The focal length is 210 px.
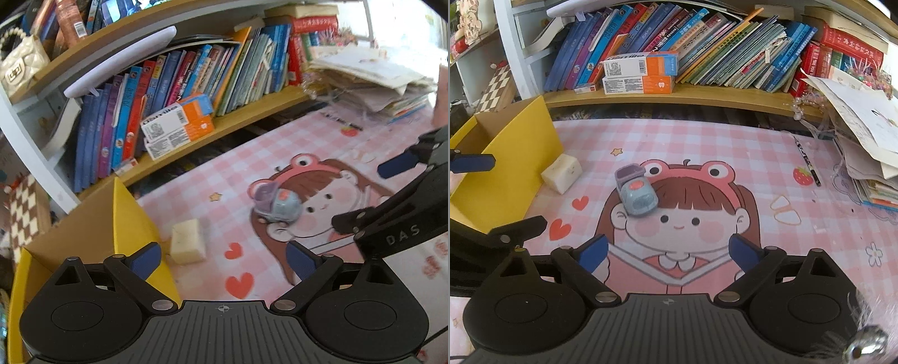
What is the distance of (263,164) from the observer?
377mm

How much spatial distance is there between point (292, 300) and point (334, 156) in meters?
0.34

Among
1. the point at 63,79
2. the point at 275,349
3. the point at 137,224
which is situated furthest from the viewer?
the point at 63,79

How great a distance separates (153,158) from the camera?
0.42 meters

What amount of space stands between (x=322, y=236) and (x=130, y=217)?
242mm

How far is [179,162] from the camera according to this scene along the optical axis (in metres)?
0.57

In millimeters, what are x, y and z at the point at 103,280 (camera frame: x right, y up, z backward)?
(-56, -40, -79)

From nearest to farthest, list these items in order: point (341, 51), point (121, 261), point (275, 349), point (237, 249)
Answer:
point (275, 349), point (121, 261), point (237, 249), point (341, 51)

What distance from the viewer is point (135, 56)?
0.28 meters

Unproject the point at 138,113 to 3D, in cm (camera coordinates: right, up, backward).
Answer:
(-18.6, 17.4, -40.2)

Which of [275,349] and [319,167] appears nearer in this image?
[275,349]

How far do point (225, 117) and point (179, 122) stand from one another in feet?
0.41

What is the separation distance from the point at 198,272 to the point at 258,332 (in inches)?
8.93

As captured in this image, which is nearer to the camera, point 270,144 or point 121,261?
point 121,261

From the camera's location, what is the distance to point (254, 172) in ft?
1.21

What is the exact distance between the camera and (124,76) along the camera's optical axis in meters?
0.35

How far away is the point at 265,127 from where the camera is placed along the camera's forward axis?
1.983 ft

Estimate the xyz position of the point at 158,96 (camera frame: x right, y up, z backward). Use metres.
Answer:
(-0.145, 0.210, -0.405)

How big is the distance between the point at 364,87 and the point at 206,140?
0.39 m

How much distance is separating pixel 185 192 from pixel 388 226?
33.9cm

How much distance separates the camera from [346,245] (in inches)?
8.73

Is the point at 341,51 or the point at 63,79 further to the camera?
the point at 341,51

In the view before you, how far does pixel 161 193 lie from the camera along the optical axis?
15.87 inches
